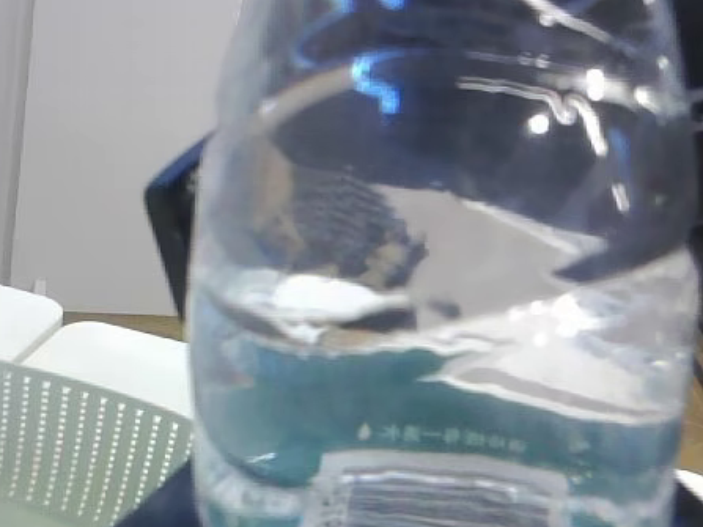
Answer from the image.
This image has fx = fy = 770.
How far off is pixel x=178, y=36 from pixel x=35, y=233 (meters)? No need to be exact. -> 0.5
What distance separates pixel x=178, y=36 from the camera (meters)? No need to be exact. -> 1.6
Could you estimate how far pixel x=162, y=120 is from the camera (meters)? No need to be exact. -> 1.7
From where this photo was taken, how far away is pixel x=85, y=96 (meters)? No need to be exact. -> 1.6
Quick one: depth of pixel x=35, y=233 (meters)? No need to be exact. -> 1.8
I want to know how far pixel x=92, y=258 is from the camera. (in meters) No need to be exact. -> 1.8
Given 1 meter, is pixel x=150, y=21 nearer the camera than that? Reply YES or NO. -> NO.
